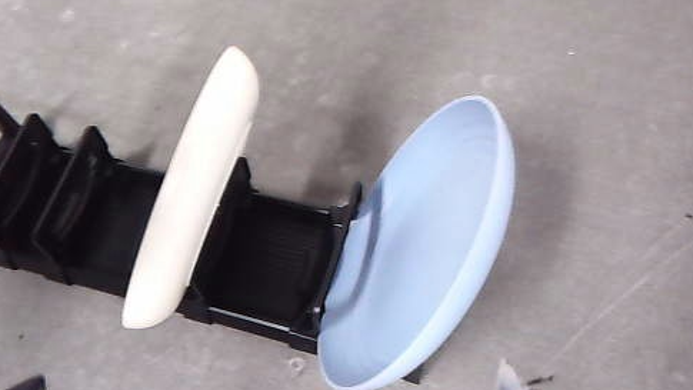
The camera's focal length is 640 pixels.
To be at the cream-white plate at (195,187), must the black plate rack at (56,203) go farther from the camera or closer to it?
=> closer
Keeping the black plate rack at (56,203) where it is, which way must the cream-white plate at (195,187) be moved to reach it, right or left?
=> left
The blue plate at (419,246) is the destination. Which way should the black plate rack at (56,203) be pushed: left or right?
=> right
Where is the blue plate at (419,246) vertically in the frame compared to the cream-white plate at (195,187), up or down?
=> down
